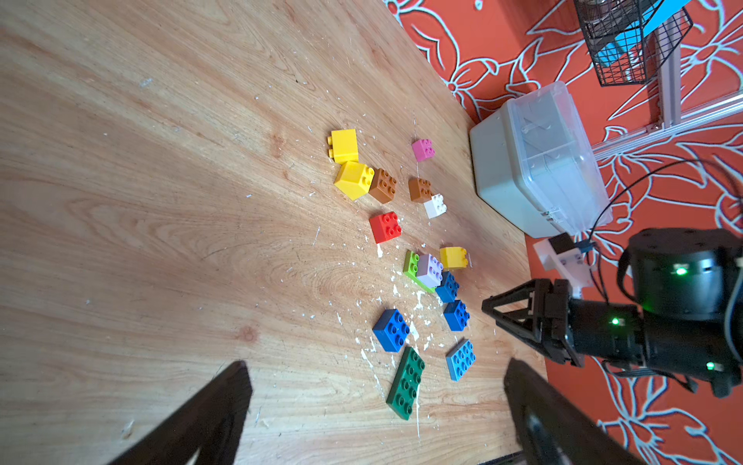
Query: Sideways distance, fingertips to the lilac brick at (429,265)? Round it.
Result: Right 8 cm.
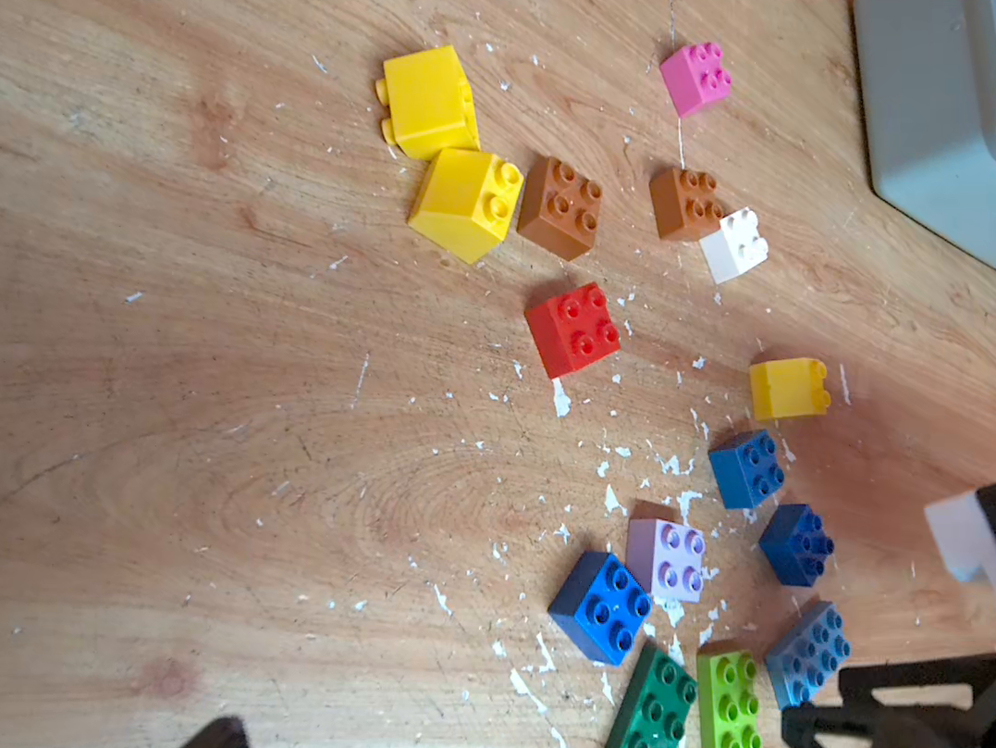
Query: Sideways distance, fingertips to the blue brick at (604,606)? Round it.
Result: Right 2 cm.
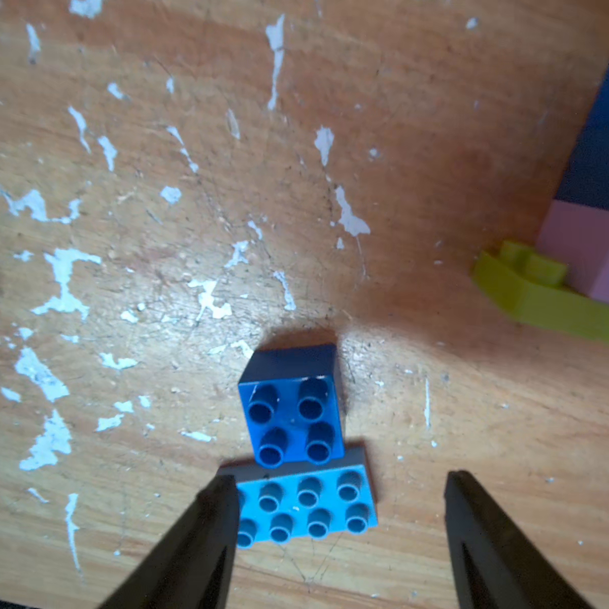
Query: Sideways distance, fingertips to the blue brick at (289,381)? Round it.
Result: Left 2 cm.
